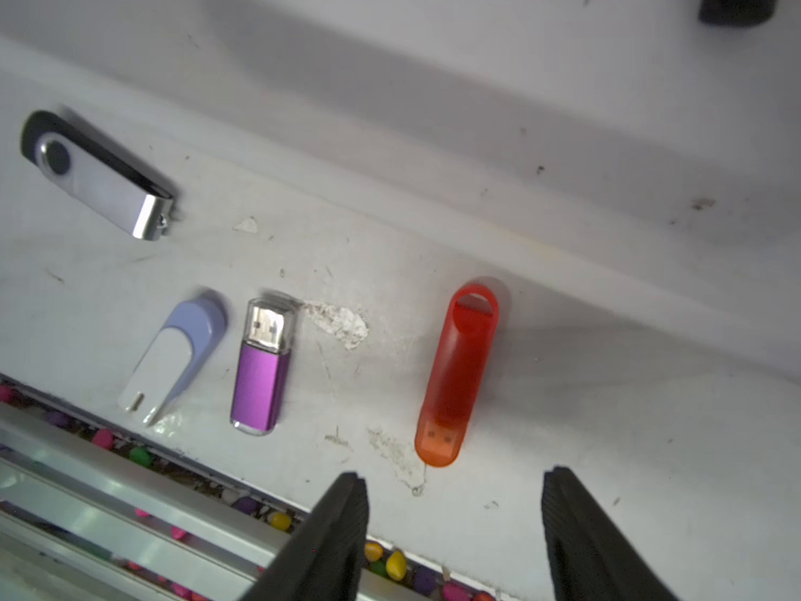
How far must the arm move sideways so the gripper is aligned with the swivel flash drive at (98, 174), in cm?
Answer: 12.7 cm to the left.
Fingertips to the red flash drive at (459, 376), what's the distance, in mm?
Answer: 36 mm.
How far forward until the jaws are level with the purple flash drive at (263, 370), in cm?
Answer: 4.5 cm.
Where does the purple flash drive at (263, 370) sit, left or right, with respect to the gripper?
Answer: Left.
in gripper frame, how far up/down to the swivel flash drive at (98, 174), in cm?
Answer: 6.3 cm up.
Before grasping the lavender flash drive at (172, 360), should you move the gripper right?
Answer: No.
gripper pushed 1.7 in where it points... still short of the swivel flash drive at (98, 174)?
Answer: Yes.
